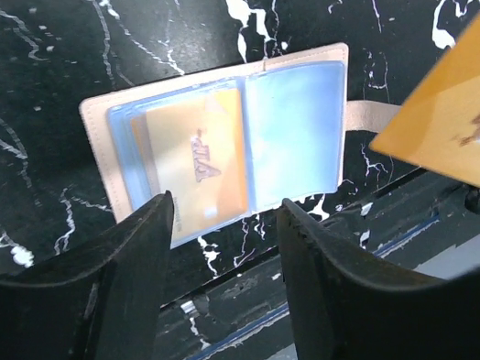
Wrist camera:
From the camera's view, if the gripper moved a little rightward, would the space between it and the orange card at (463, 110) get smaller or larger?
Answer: Smaller
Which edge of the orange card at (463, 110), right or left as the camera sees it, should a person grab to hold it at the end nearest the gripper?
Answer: Left
